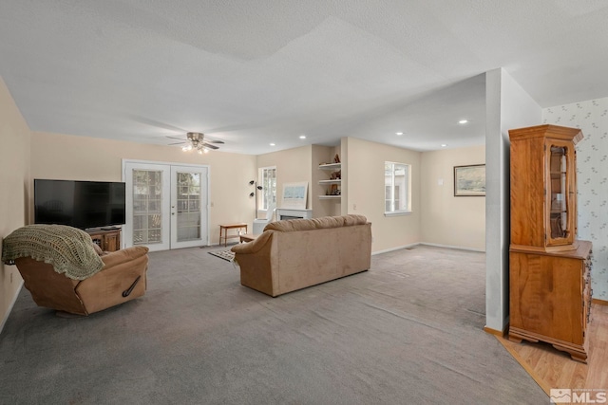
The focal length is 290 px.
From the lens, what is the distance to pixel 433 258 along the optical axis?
5.81 m

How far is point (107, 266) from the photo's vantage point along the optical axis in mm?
2980

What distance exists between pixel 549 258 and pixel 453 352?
43.7 inches

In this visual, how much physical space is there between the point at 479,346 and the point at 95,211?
613cm

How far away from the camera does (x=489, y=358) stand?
87.0 inches

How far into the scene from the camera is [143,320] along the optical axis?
290cm

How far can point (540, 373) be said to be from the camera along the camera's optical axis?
2045 millimetres

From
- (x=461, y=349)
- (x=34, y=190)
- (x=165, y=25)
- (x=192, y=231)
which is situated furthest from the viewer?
(x=192, y=231)

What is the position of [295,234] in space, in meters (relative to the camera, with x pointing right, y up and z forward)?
(-0.10, -0.42, 3.69)

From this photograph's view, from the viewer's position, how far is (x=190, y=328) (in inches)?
107

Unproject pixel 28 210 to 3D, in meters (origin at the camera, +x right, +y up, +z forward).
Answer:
(-4.55, -0.13, 4.71)

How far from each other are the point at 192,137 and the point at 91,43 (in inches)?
118

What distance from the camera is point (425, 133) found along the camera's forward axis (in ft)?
17.4

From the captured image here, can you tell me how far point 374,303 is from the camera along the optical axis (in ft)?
11.0

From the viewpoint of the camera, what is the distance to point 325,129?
5.04 metres

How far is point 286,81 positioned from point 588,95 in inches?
138

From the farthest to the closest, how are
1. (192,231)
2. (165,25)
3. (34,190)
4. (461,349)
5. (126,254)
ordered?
(192,231)
(34,190)
(126,254)
(461,349)
(165,25)

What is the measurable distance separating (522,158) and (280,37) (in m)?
2.30

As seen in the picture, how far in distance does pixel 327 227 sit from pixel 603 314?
3.17 metres

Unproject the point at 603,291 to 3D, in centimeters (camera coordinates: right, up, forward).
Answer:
(354, -105, 337)

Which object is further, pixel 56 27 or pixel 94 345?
pixel 94 345

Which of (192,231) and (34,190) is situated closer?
(34,190)
